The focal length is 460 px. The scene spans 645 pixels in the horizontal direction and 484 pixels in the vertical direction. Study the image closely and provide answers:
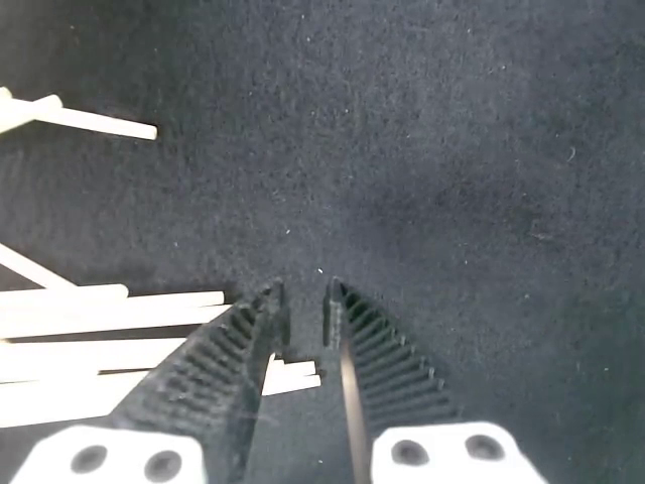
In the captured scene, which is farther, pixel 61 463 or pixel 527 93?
pixel 527 93

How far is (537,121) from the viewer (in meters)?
0.164

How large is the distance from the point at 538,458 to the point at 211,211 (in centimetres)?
16.1

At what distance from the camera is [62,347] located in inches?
6.91

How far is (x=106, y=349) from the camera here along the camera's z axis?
0.176m

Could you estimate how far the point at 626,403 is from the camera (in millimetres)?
179

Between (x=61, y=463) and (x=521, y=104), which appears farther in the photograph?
(x=521, y=104)

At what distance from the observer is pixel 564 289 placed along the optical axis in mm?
173

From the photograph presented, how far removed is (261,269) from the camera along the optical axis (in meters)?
0.173

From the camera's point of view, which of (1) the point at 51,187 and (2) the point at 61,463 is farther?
(1) the point at 51,187

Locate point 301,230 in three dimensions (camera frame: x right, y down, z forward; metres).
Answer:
(-0.006, -0.002, 0.170)

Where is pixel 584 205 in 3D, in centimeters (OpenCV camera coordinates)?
(9.8, -1.1, 16.8)

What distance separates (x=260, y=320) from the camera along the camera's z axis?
11.2 cm

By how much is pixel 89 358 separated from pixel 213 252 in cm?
6.3

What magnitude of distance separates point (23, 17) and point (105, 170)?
59 mm

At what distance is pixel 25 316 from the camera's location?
17.4 cm

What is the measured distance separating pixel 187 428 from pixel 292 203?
100 mm

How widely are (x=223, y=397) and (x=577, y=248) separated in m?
0.144

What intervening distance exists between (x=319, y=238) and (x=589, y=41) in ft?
0.382

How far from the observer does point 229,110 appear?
0.537ft

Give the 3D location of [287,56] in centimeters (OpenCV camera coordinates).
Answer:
(-1.0, -6.2, 16.1)
